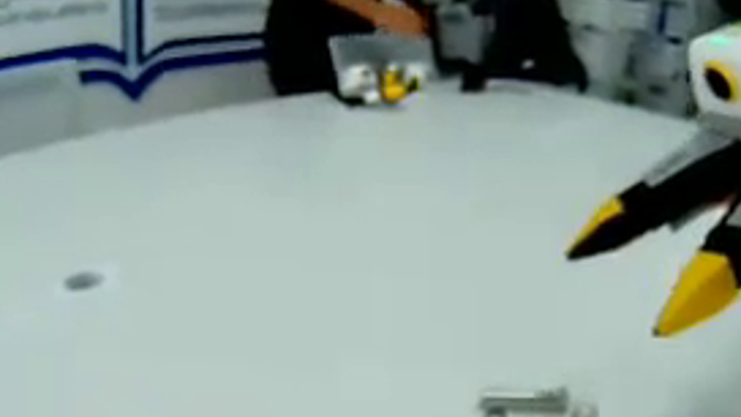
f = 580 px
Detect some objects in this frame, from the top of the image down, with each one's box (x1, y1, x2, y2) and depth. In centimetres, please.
1. white storage box: [436, 0, 490, 63]; 262.1 cm
2. white storage box: [632, 35, 689, 90]; 319.2 cm

